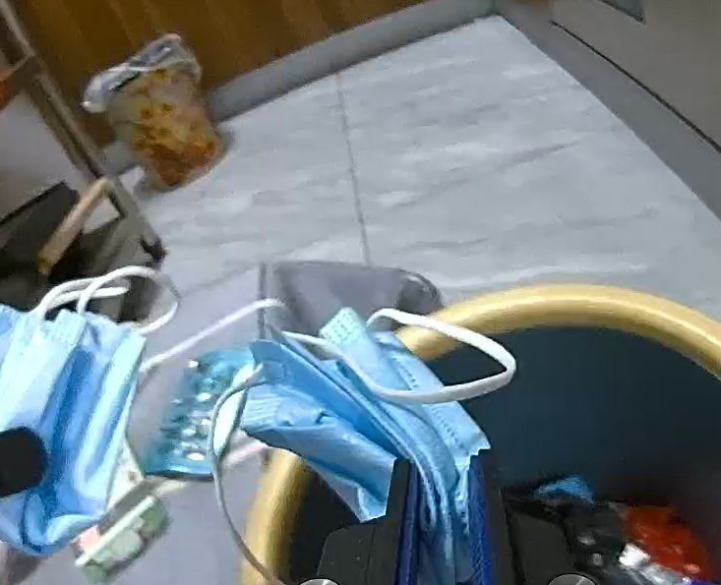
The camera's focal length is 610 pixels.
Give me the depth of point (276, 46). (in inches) I'd estimate 57.0 inches.
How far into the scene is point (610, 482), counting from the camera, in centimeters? Roughly 35.1 centimeters from the viewpoint.
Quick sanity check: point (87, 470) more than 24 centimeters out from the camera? No
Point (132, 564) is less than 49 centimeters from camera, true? Yes
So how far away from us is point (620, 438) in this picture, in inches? Depth: 12.8 inches.
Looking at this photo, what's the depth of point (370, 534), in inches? That's 3.7 inches.
